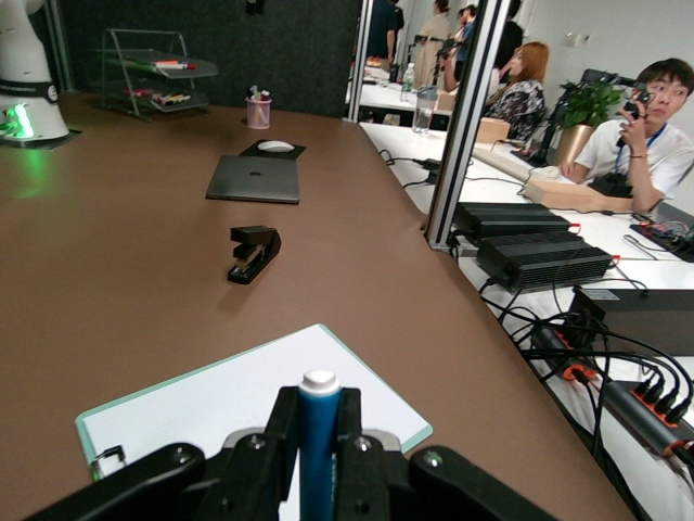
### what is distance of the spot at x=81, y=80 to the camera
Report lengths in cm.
163.7 cm

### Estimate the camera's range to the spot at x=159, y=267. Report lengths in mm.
679 mm

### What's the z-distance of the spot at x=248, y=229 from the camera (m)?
0.667 m

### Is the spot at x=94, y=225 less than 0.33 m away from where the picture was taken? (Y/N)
N

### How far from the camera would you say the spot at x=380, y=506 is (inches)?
3.4 in

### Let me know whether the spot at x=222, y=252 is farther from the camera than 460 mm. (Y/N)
Y

